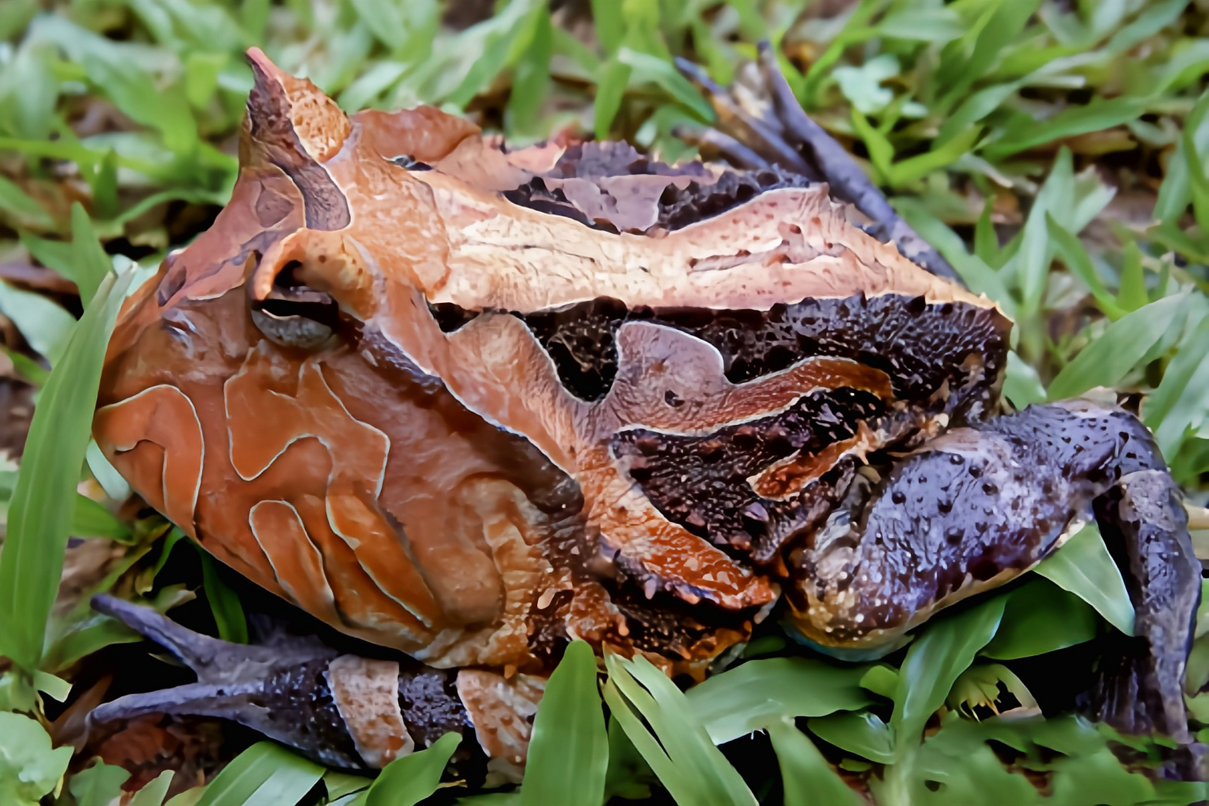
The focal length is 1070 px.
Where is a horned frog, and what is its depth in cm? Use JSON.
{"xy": [585, 422], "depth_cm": 10.8}
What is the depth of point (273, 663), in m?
0.118
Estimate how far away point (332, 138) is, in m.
0.106
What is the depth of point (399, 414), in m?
0.099
